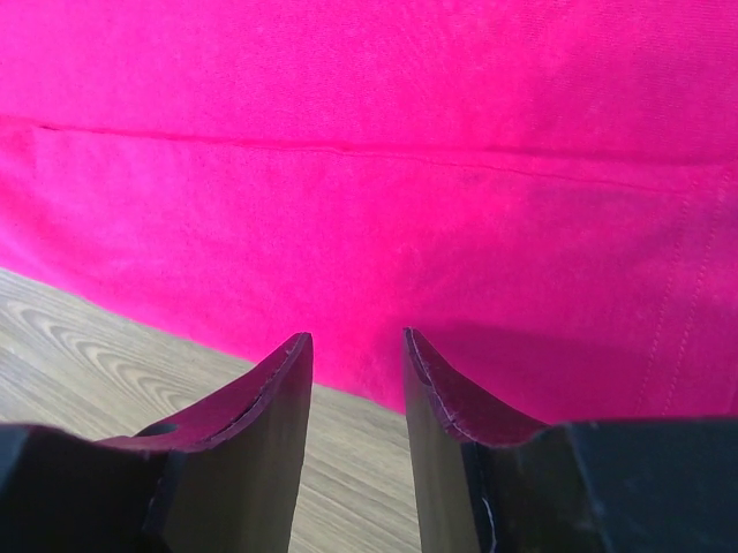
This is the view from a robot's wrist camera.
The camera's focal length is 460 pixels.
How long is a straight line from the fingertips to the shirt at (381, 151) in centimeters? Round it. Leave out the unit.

7

